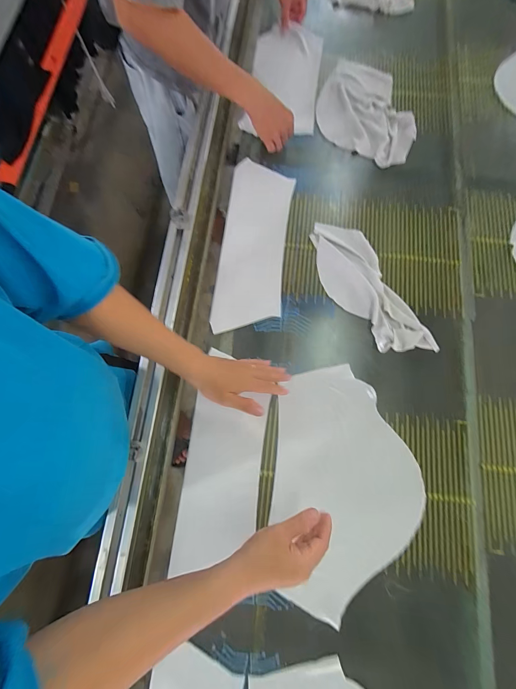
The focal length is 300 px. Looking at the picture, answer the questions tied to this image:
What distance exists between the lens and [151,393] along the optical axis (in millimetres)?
598

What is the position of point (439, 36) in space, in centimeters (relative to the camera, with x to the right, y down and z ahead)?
(55.0, -93.5, 93.7)

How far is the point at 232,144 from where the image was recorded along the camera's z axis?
832 mm

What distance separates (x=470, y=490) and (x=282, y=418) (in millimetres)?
374

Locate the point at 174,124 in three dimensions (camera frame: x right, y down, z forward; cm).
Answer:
(-22.5, -58.8, 80.3)

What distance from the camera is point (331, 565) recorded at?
53.2cm

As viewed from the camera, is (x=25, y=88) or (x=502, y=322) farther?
(x=25, y=88)

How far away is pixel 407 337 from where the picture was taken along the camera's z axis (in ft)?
2.083

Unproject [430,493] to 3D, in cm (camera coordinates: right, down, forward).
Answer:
(32.3, 28.0, 57.0)

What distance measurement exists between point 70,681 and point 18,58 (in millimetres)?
1944

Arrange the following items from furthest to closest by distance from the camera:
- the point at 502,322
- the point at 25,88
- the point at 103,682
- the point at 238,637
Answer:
1. the point at 25,88
2. the point at 502,322
3. the point at 238,637
4. the point at 103,682

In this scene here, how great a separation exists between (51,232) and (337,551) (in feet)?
2.141

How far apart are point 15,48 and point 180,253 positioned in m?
1.416

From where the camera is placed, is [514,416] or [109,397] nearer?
[109,397]

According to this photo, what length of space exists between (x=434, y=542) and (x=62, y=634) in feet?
1.889

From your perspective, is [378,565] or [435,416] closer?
[378,565]

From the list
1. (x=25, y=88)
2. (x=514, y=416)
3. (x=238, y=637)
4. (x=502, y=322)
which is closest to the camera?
(x=238, y=637)

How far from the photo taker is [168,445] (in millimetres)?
584

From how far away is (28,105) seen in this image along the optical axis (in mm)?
1286

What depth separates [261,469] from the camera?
1.862 feet

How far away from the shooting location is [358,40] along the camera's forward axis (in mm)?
989

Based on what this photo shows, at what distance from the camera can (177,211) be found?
664 mm

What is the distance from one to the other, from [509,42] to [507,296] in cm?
81.4
